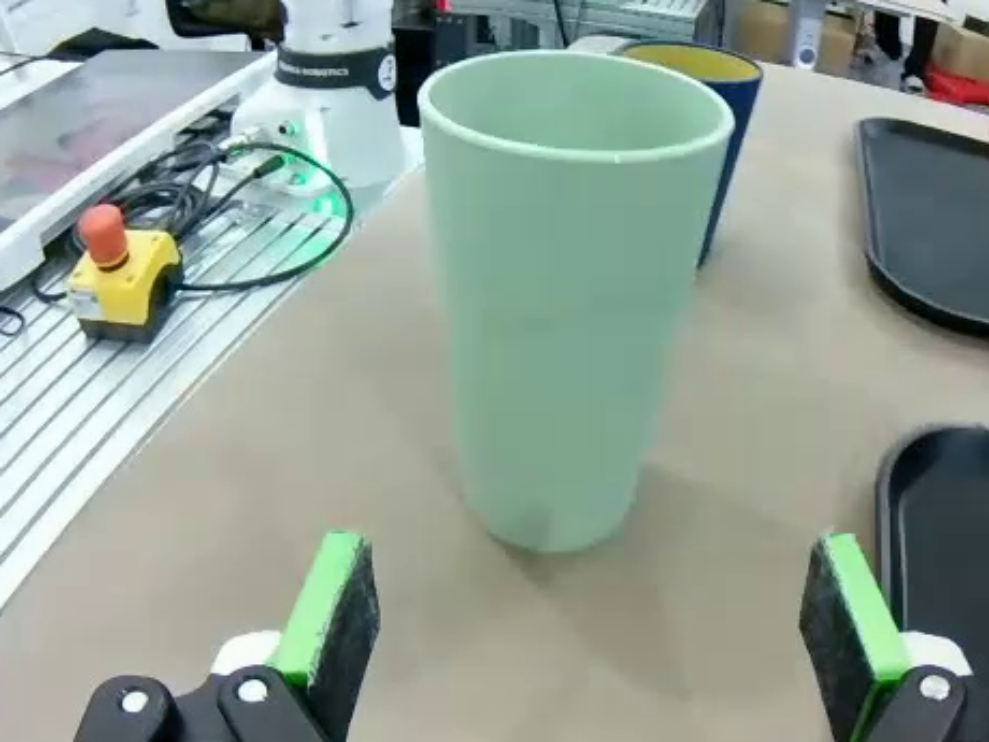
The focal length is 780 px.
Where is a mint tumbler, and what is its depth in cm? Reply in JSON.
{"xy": [575, 300], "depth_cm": 19.9}
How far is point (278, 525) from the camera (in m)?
0.273
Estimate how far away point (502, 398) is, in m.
0.229
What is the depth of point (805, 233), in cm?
50.1
